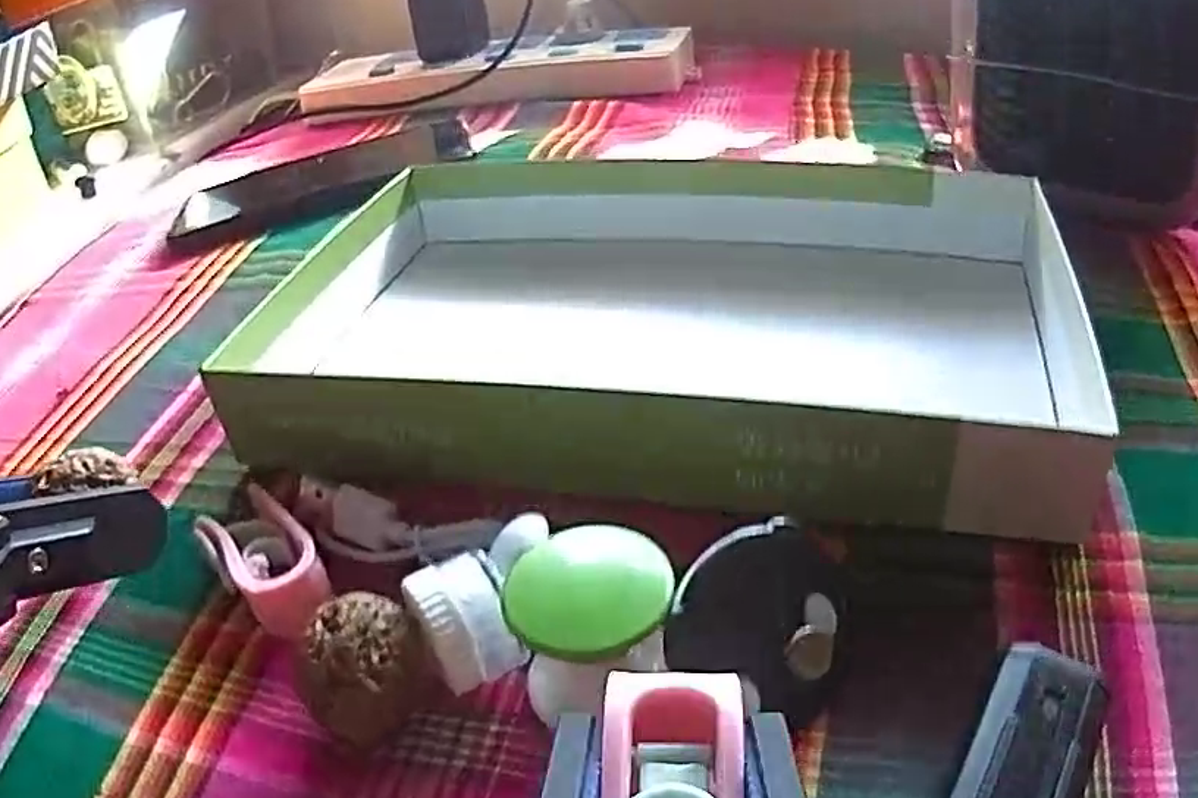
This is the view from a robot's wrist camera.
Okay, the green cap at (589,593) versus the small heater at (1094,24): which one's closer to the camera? green cap
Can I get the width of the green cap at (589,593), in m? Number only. 0.032
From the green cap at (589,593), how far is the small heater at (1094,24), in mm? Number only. 289
